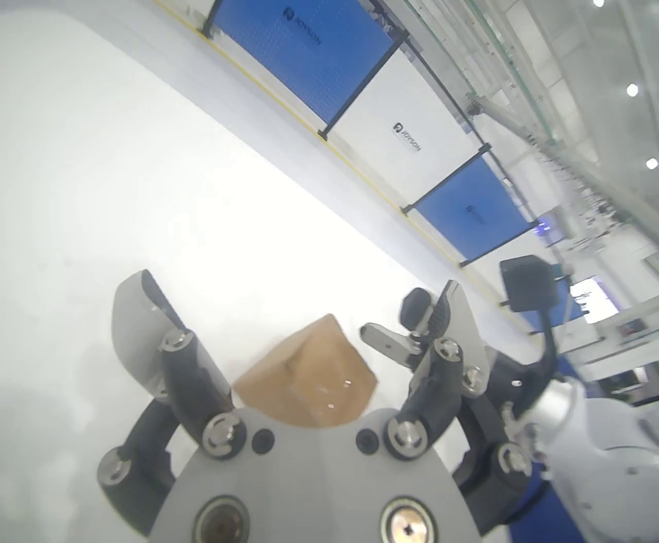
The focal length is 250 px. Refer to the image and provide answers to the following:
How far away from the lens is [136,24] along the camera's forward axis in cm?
161.6

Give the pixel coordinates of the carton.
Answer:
(309, 381)

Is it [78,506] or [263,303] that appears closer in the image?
[78,506]

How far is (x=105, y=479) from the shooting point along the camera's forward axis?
0.06 metres

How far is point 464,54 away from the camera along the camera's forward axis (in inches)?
137.27

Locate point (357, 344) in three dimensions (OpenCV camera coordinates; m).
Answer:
(0.056, 0.110, 0.371)

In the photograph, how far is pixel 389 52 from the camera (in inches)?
86.80

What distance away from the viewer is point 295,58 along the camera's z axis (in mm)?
2356

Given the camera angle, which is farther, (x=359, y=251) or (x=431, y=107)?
(x=431, y=107)

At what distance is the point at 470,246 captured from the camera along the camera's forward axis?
11.986 feet

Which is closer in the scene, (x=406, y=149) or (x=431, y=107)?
(x=431, y=107)

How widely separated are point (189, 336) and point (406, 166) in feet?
11.05

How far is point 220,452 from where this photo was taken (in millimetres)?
55

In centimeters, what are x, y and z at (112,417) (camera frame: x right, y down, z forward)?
(-14.3, 10.0, 15.9)

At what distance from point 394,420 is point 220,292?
239mm

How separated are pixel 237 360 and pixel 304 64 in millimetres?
3040

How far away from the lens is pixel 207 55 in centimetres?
209.4

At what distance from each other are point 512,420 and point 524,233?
170.45 inches
